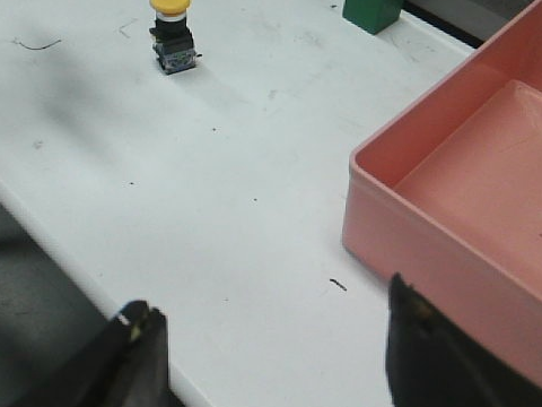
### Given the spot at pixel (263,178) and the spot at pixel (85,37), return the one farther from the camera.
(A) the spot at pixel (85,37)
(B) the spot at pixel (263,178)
A

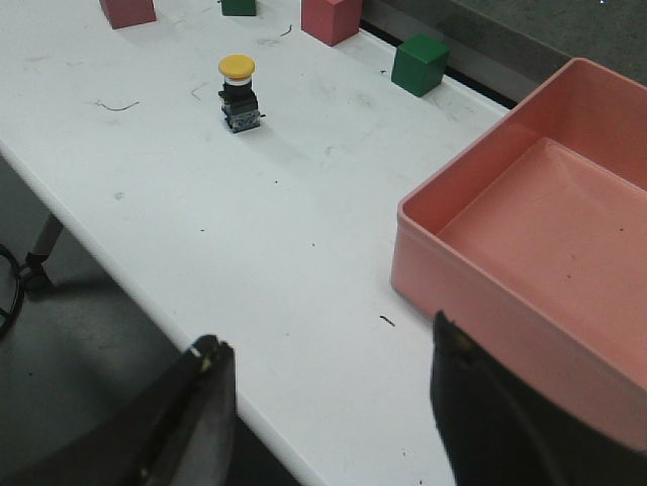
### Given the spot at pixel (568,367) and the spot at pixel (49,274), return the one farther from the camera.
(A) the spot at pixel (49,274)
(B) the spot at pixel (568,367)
A

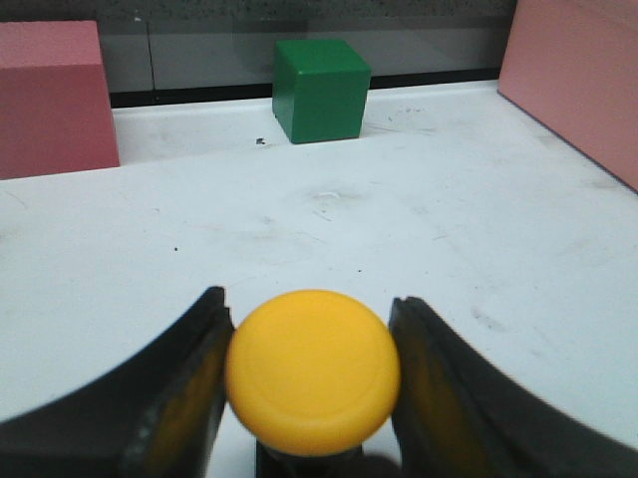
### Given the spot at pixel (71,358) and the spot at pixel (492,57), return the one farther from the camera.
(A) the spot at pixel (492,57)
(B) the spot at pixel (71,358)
A

